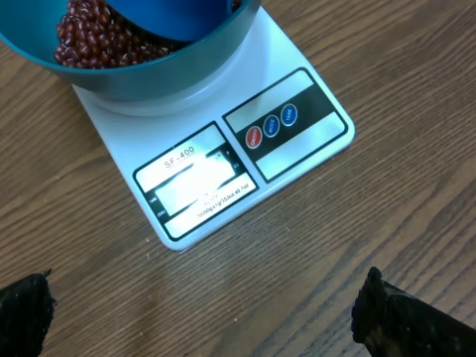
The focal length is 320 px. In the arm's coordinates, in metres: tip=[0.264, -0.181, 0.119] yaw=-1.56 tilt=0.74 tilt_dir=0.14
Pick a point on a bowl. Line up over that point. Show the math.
Bowl: at (22, 20)
Spot straight below the gripper: (229, 281)
Offset right in the picture ≈ -0.116 m
Offset up in the picture ≈ 0.149 m
Picture right, in the arm's axes = (cos(yaw), sin(yaw)) = (cos(-1.56), sin(-1.56)) = (0.011, -1.000)
Picture up, in the arm's axes = (-sin(yaw), cos(yaw)) = (1.000, 0.011)
Move = offset right × picture right + offset up × picture up = -0.116 × (0.011, -1.000) + 0.149 × (1.000, 0.011) = (0.148, 0.118) m
Target = tip + move = (0.264, -0.181) + (0.148, 0.118) = (0.412, -0.063) m
Length of the move = √(0.148² + 0.118²) = 0.189 m
Already lined up (within 0.02 m)? 0.189 ≥ 0.02, so no
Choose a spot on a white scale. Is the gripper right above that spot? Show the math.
White scale: at (211, 145)
Spot straight below the gripper: (229, 281)
Offset right in the picture ≈ -0.009 m
Offset up in the picture ≈ 0.089 m
Picture right, in the arm's axes = (cos(yaw), sin(yaw)) = (cos(-1.56), sin(-1.56)) = (0.011, -1.000)
Picture up, in the arm's axes = (-sin(yaw), cos(yaw)) = (1.000, 0.011)
Move = offset right × picture right + offset up × picture up = -0.009 × (0.011, -1.000) + 0.089 × (1.000, 0.011) = (0.089, 0.010) m
Target = tip + move = (0.264, -0.181) + (0.089, 0.010) = (0.353, -0.171) m
Length of the move = √(0.089² + 0.010²) = 0.090 m
Lined up (within 0.02 m)? 0.090 ≥ 0.02, so no
